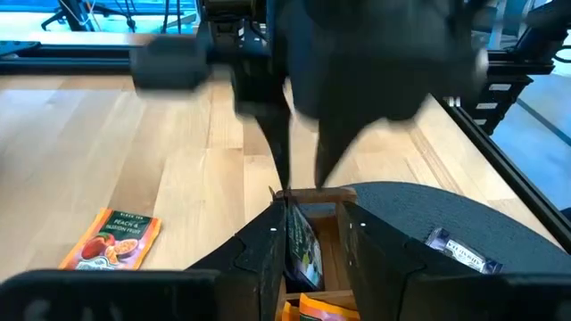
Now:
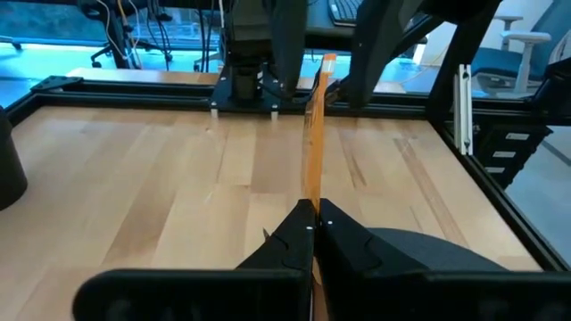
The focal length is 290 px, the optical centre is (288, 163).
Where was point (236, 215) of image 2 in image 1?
[232, 178]
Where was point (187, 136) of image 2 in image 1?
[169, 101]
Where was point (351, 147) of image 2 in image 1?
hidden
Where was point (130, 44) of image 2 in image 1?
[86, 8]
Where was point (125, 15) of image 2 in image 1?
out of view
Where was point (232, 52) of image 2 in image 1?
[207, 6]
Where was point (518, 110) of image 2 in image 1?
[502, 60]
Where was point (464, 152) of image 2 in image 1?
[452, 104]
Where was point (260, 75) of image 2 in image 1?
[241, 32]
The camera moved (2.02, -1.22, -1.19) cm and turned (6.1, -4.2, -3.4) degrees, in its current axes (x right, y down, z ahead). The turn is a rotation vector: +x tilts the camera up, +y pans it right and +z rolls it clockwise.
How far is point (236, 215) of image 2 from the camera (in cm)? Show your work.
Match in image 1: (232, 178)
Lens distortion: small
Without the rotation = (232, 178) rotated by (-6.1, 4.2, 3.4) degrees = (252, 206)
Disparity in x = 252 - 236 = 16 px
Pixels from centre = 252 - 288 = -36 px
Depth = (focal length * move right - pixels from centre * move ahead) / disparity = (290 * 2.02 - (-36) * (-1.19)) / 16 = (585.8 - 42.84) / 16 = 542.96 / 16 = 33.9 cm
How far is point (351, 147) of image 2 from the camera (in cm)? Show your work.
Match in image 1: hidden, so can't triangulate
Estimated depth: about 46.9 cm
